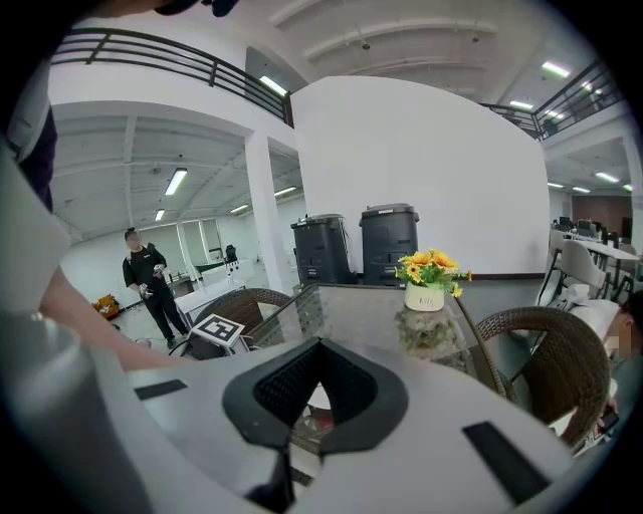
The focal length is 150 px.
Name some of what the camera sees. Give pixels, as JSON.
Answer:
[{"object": "plate", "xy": [313, 397]}]

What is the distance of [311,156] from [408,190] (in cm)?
153.0

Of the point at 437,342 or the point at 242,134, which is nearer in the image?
the point at 437,342

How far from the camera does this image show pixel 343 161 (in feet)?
6.35

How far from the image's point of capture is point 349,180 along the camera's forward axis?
1984 millimetres

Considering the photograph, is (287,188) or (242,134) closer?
(242,134)

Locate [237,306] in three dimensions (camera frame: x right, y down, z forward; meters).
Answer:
(-0.419, 0.220, 0.682)

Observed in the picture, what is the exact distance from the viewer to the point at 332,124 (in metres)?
1.81

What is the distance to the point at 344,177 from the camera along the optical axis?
2001 mm

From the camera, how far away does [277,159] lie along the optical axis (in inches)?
103.67

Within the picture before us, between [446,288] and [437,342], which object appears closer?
[437,342]

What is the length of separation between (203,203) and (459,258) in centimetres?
589.5

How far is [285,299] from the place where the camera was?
757 mm

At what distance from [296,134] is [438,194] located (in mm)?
2355

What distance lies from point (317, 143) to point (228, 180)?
2.29 m

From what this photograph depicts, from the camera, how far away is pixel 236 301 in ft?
2.25

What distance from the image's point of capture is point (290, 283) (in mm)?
2033

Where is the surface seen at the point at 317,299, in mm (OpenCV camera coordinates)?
(-16, 144, 576)
